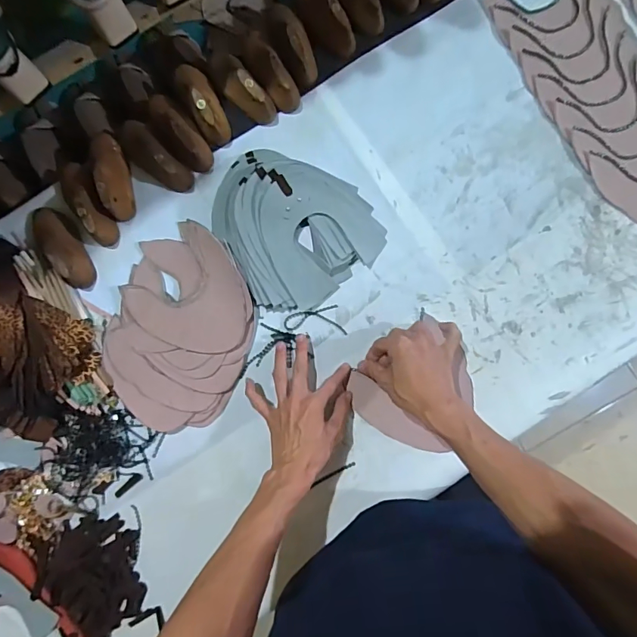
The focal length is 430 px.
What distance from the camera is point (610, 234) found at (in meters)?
0.605

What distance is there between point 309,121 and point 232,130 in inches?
4.63

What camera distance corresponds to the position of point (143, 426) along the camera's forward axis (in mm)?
620

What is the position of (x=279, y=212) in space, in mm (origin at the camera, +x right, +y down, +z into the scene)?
(-52, -141, 575)

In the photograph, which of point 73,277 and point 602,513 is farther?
point 73,277

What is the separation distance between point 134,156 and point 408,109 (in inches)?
16.54

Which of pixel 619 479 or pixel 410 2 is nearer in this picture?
pixel 410 2

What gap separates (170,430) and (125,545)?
0.164 m

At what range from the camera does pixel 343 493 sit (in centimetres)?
57.9

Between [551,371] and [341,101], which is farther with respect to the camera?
[341,101]

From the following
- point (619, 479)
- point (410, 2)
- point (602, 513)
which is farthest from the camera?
point (619, 479)

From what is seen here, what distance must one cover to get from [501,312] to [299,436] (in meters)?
0.328

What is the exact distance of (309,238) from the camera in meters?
0.600

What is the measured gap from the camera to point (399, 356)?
0.513 m

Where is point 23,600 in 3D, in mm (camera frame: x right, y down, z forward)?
(-401, 382, 588)

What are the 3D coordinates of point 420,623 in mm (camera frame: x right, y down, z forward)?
(70, 209, 297)

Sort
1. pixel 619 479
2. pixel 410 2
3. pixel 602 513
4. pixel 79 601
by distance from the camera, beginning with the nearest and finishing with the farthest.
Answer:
1. pixel 602 513
2. pixel 79 601
3. pixel 410 2
4. pixel 619 479

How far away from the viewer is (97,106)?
747 mm

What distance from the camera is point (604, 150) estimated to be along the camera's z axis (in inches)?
24.15

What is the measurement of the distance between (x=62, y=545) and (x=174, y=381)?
263 mm

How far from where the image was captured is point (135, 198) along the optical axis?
656mm

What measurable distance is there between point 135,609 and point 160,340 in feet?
1.188

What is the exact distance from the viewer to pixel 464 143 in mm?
635
